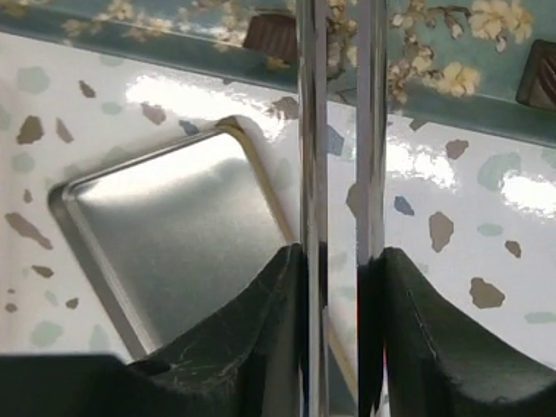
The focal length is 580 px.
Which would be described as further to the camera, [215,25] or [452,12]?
[215,25]

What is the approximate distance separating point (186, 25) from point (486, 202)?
0.520 ft

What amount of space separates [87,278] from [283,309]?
0.842ft

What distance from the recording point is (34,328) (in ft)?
1.219

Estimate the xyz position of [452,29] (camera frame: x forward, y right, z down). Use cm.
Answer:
(22.8, 7.2, -7.4)

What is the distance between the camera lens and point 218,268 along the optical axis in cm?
31.5

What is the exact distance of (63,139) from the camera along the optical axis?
1.022 feet

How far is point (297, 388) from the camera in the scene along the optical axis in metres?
0.121

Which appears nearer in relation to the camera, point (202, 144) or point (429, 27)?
point (429, 27)

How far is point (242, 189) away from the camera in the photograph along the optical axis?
0.956 ft

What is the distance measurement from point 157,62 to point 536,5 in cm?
16.0

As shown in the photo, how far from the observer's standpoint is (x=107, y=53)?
0.263m

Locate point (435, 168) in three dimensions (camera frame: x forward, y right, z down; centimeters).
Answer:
(25.8, 7.2, -1.8)

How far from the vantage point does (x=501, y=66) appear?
0.228 metres

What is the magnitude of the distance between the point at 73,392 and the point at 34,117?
0.304 meters

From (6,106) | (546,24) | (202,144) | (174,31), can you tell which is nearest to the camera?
(546,24)

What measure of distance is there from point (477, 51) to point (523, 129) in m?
0.037

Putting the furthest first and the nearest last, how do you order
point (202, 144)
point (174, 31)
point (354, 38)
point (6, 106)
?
1. point (6, 106)
2. point (202, 144)
3. point (174, 31)
4. point (354, 38)

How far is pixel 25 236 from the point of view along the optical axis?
0.344 metres

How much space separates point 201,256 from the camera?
0.315 meters

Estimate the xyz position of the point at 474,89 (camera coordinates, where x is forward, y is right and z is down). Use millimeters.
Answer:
(235, 84, -50)

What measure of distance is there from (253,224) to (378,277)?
0.171 m

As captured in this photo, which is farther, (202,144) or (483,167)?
(202,144)
